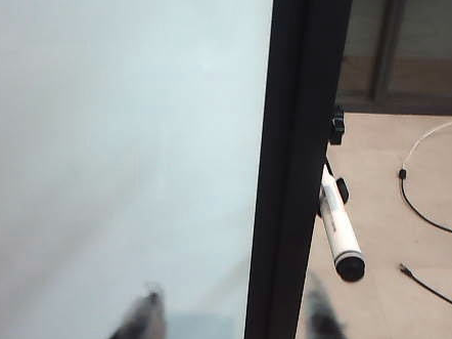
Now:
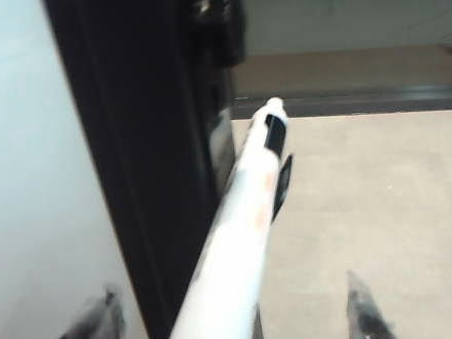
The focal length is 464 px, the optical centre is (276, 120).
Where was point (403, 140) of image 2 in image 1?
hidden
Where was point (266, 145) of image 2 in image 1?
[329, 173]
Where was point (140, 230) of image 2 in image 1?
[280, 212]
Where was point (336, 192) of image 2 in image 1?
hidden
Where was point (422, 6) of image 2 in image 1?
hidden
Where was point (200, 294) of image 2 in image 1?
[341, 236]
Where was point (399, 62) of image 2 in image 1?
hidden
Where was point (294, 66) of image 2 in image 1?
hidden
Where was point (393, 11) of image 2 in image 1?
hidden
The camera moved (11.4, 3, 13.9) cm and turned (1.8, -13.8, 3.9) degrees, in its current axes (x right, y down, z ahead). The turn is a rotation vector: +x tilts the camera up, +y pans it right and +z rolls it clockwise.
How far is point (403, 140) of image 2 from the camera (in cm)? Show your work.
Match in image 1: hidden, so can't triangulate
Depth by eye ≈ 171.3 cm
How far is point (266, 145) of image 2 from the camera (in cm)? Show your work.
Match in image 1: (329, 173)
Lens distortion: small
Corrected for the turn = (329, 173) rotated by (-1.8, 13.8, -3.9) degrees = (453, 184)
Shift in x = 453 - 266 = 187 px
Pixels from centre = 453 - 276 = 177 px
Depth = (focal length × move right - pixels from centre × move ahead) / shift = (464 × 11.4 - 177 × 13.9) / 187 = (5289.6 - 2460.3) / 187 = 2829.3 / 187 = 15.1 cm
